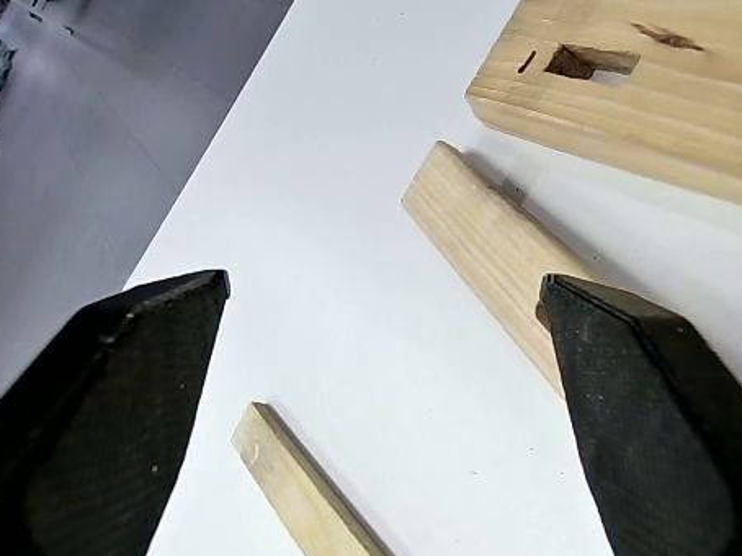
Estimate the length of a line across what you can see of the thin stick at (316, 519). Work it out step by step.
True span ≈ 2.8 cm
Edges: (293, 538), (344, 497)
Span in pixels = √((344 − 293)² + (538 − 497)²) = 65 px
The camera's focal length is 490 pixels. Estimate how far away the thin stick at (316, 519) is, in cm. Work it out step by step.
Depth = focal length × true span / span in pixels = 490 × 2.8 / 65 = 21.1 cm
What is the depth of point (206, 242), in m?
0.38
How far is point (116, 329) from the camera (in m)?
0.06
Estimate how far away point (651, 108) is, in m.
0.16
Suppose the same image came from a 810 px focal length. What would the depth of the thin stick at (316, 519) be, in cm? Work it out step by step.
Depth = focal length × true span / span in pixels = 810 × 2.8 / 65 = 34.9 cm
